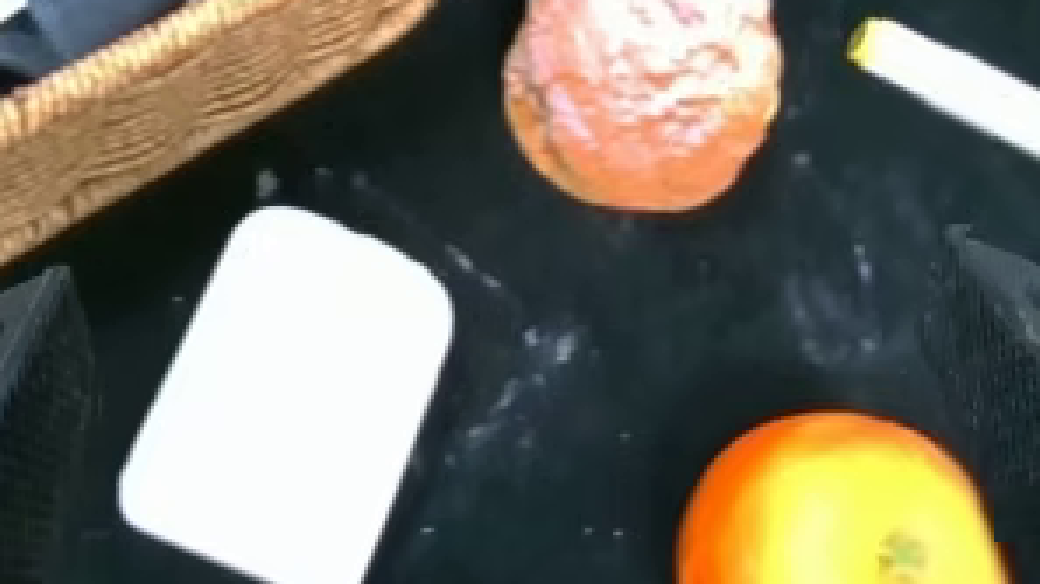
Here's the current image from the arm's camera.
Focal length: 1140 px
Scanning the photo from its right edge to its left, does the centre come before or after the white soap bar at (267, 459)?
Before.
Suppose a camera move to centre the white soap bar is too small. Which side of centre will the white soap bar still be on, right or left?
Left.
